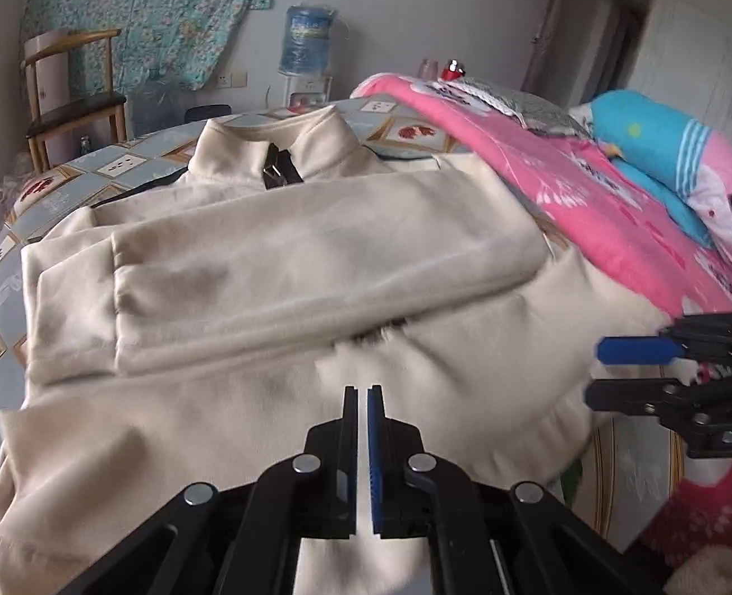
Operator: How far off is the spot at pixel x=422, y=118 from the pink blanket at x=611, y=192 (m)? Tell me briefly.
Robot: The distance is about 0.433 m.
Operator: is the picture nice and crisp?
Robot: no, it's a bit soft and blurry, especially towards the bottom and right.
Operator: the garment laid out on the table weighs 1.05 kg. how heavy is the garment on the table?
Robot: it weighs 1.05 kg.
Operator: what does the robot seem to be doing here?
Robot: it looks like it's folding a piece of clothing on the table.
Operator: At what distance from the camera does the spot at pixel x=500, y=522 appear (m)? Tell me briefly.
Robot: The depth is 0.063 m.
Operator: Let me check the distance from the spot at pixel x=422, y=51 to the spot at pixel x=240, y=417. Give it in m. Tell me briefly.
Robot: Around 2.439 m.
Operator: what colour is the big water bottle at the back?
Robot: it's blue.
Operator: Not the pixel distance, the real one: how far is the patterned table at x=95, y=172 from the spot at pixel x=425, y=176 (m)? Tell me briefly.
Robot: 0.425 m
